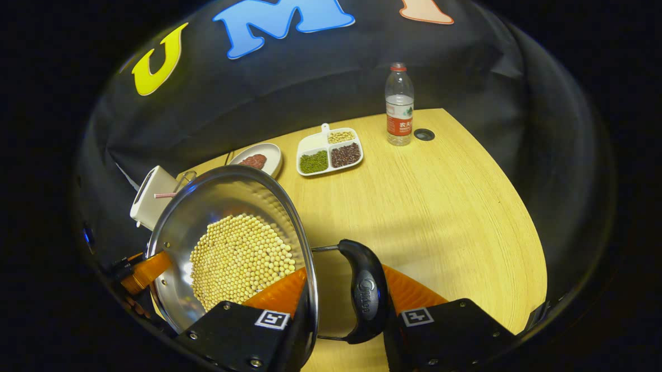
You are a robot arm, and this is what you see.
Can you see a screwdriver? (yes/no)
No
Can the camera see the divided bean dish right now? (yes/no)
Yes
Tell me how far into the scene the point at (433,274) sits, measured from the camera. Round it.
Approx. 0.20 m
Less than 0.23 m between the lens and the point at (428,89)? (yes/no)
No
